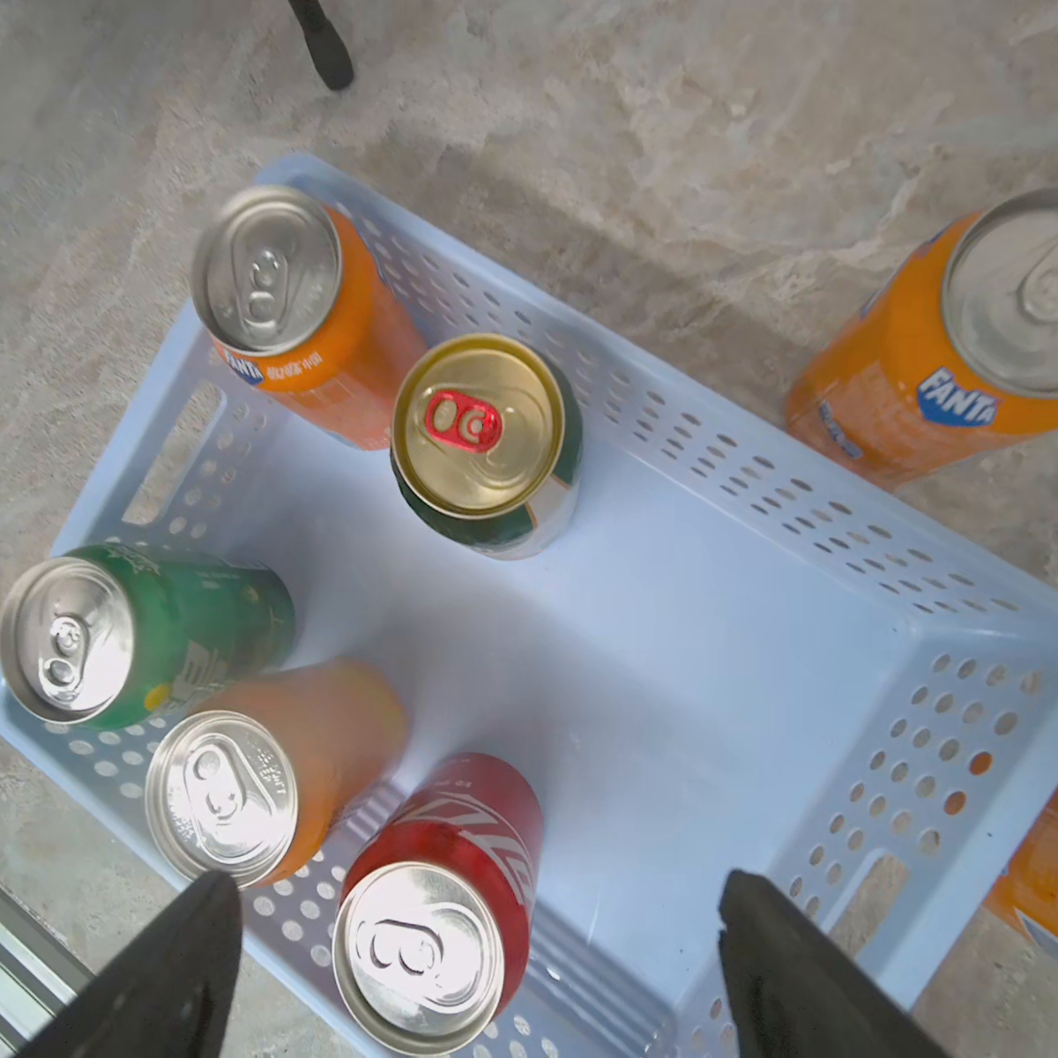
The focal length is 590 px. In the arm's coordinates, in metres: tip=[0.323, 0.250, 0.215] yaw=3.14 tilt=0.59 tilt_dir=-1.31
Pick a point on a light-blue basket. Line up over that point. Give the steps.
Light-blue basket: pixel (765, 681)
Spot straight below the gripper: (552, 712)
Gap right in the picture ≈ 0.097 m
Gap up in the picture ≈ 0.016 m
Picture right, in the arm's axes = (cos(yaw), sin(yaw)) = (cos(3.14), sin(3.14)) = (-1.000, 0.002)
Picture up, in the arm's axes = (-sin(yaw), cos(yaw)) = (-0.002, -1.000)
Move = gap right * picture right + gap up * picture up = 0.097 * (-1.000, 0.002) + 0.016 * (-0.002, -1.000) = (-0.097, -0.016) m
Target = tip + move = (0.323, 0.250) + (-0.097, -0.016) = (0.226, 0.234) m
Distance to move = sqrt((-0.097)^2 + (-0.016)^2) = 0.098 m
Lined up already (within 0.02 m)? 0.098 >= 0.02, so no
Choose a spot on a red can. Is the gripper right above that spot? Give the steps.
Red can: pixel (436, 901)
Spot straight below the gripper: (552, 712)
Gap right in the picture ≈ -0.030 m
Gap up in the picture ≈ -0.039 m
Picture right, in the arm's axes = (cos(yaw), sin(yaw)) = (cos(3.14), sin(3.14)) = (-1.000, 0.002)
Picture up, in the arm's axes = (-sin(yaw), cos(yaw)) = (-0.002, -1.000)
Move = gap right * picture right + gap up * picture up = -0.030 * (-1.000, 0.002) + (-0.039) * (-0.002, -1.000) = (0.030, 0.039) m
Target = tip + move = (0.323, 0.250) + (0.030, 0.039) = (0.353, 0.289) m
Distance to move = sqrt(0.030^2 + 0.039^2) = 0.049 m
Lined up (within 0.02 m)? 0.049 >= 0.02, so no
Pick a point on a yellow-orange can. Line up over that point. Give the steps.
Yellow-orange can: pixel (1018, 314)
Spot straight below the gripper: (552, 712)
Gap right in the picture ≈ 0.135 m
Gap up in the picture ≈ 0.120 m
Picture right, in the arm's axes = (cos(yaw), sin(yaw)) = (cos(3.14), sin(3.14)) = (-1.000, 0.002)
Picture up, in the arm's axes = (-sin(yaw), cos(yaw)) = (-0.002, -1.000)
Move = gap right * picture right + gap up * picture up = 0.135 * (-1.000, 0.002) + 0.120 * (-0.002, -1.000) = (-0.135, -0.120) m
Target = tip + move = (0.323, 0.250) + (-0.135, -0.120) = (0.188, 0.130) m
Distance to move = sqrt((-0.135)^2 + (-0.120)^2) = 0.181 m
Lined up already (within 0.02 m)? 0.181 >= 0.02, so no
